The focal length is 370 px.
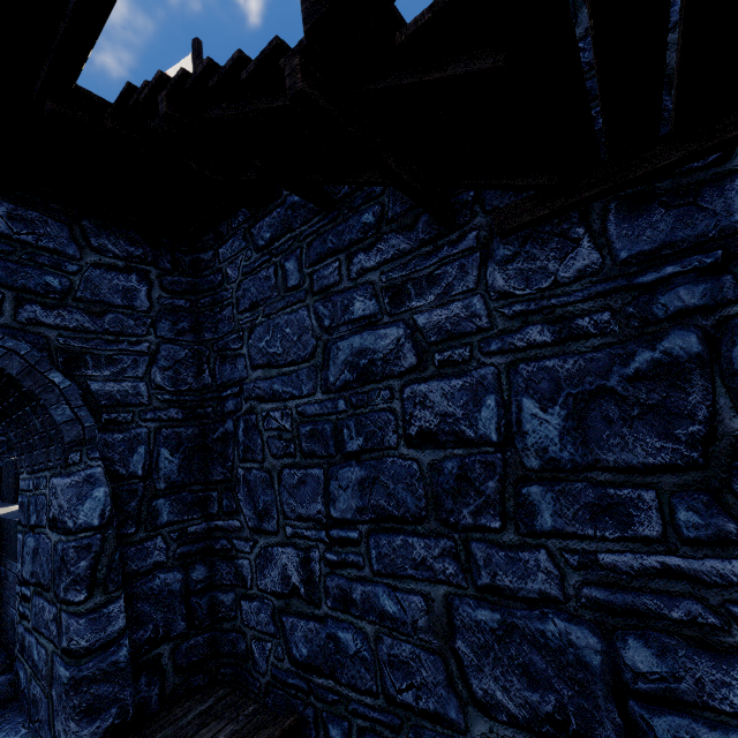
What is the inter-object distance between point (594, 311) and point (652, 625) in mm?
1926

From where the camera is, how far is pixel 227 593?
4699mm

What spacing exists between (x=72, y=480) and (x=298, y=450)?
2.33 m

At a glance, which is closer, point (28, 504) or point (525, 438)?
point (525, 438)

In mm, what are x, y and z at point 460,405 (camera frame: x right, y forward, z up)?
(740, 2979, -293)

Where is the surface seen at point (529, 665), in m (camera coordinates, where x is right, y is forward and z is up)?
(1.12, 2.57, -2.07)

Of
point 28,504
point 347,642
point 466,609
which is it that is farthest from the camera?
point 28,504

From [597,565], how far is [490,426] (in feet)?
3.56

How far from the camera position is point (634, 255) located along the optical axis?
2.33 m

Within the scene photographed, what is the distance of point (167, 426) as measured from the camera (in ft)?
15.9

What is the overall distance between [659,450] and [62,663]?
18.0ft

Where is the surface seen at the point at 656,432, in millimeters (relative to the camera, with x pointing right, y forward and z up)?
(1731, 2221, -385)

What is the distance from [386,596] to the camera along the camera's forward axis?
330cm

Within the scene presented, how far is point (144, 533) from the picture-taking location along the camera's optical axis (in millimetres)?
4395

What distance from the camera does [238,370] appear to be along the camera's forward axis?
4863 millimetres

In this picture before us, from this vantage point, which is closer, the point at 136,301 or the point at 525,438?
the point at 525,438

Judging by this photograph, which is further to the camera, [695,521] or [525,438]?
[525,438]

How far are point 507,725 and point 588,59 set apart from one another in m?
4.72

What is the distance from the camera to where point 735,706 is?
77.4 inches

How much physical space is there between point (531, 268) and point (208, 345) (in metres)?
4.31

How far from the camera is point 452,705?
289 cm

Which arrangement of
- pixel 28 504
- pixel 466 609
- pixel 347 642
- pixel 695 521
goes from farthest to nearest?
pixel 28 504
pixel 347 642
pixel 466 609
pixel 695 521

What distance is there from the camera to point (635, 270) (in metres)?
2.32
